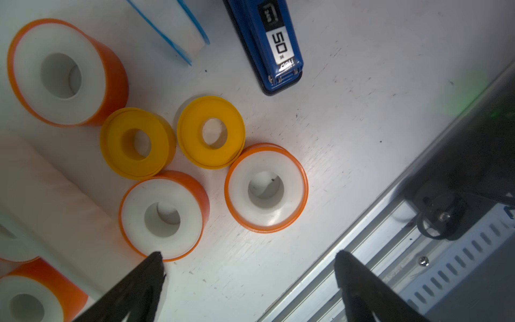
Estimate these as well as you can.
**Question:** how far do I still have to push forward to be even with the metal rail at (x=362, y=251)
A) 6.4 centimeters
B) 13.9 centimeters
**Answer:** A)

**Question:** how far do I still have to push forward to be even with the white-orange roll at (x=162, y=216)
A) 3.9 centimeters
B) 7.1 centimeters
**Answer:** B)

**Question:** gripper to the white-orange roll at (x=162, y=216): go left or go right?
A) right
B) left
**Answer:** B)

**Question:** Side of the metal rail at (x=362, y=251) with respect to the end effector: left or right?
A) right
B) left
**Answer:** A)

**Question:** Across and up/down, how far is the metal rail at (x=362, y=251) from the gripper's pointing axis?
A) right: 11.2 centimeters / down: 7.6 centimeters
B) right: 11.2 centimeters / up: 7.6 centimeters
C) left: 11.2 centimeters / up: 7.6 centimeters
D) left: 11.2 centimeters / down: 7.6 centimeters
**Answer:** A)

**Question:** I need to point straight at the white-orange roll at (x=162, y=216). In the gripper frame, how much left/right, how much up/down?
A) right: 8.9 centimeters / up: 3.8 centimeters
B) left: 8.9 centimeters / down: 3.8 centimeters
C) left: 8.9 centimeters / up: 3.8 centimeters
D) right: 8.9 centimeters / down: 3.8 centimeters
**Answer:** B)

